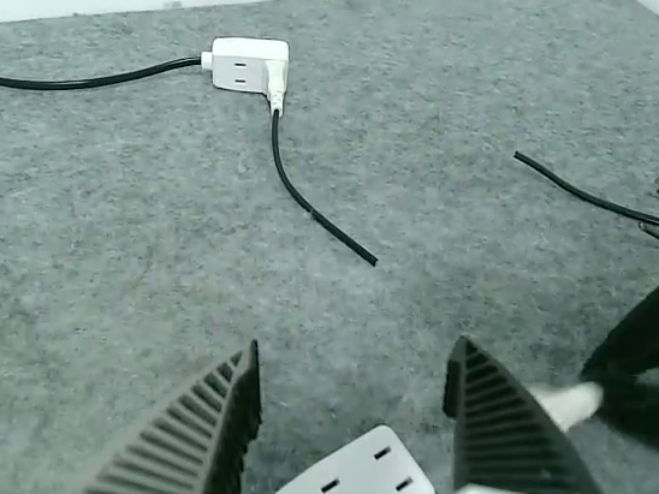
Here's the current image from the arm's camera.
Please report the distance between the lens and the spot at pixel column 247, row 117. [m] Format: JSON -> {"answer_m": 0.360}
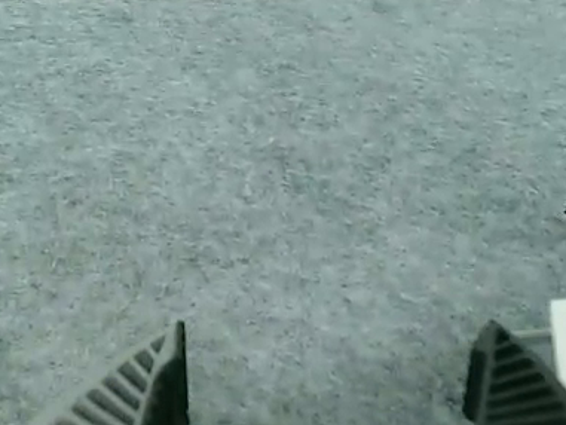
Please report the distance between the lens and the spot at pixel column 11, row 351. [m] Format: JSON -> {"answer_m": 0.244}
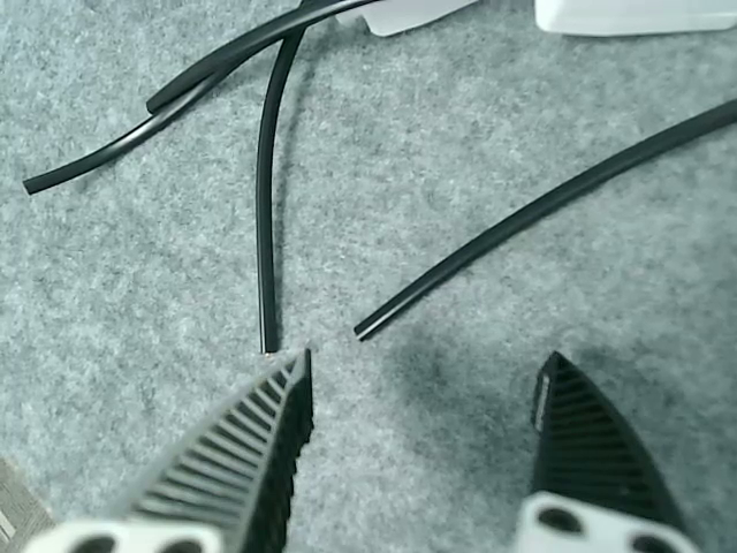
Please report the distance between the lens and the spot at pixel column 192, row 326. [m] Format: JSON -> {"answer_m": 0.170}
